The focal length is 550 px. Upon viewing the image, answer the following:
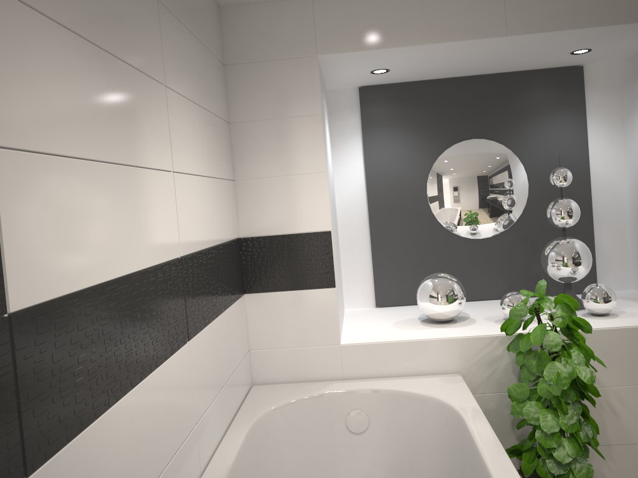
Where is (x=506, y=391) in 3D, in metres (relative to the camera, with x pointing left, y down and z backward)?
(-0.89, 0.81, -2.64)

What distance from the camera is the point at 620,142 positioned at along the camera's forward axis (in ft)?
11.1

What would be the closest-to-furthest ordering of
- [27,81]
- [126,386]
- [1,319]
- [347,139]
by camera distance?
1. [1,319]
2. [27,81]
3. [126,386]
4. [347,139]

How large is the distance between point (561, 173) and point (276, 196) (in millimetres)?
1582

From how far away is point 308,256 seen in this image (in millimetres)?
2680

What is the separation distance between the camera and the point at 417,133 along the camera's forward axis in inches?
135

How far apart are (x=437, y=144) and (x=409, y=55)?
2.56 ft

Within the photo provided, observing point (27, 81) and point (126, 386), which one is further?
point (126, 386)

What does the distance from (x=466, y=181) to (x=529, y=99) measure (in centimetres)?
63

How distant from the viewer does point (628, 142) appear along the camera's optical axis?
3318mm

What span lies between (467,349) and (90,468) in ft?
6.30

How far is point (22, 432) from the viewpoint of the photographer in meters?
0.93

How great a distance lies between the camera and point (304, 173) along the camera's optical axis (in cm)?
267

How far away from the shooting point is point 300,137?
105 inches

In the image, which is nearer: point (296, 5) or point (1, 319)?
point (1, 319)

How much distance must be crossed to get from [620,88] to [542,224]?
0.95m

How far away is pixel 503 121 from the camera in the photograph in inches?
133

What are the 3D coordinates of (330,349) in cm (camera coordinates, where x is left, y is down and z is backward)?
(-6, 63, -269)

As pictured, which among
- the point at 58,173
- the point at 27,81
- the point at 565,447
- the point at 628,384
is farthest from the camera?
the point at 628,384

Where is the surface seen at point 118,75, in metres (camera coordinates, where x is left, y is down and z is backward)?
(0.52, -0.38, -1.43)

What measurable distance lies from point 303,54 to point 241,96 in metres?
0.36

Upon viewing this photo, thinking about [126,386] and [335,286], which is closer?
[126,386]

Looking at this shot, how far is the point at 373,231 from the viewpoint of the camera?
11.4 feet
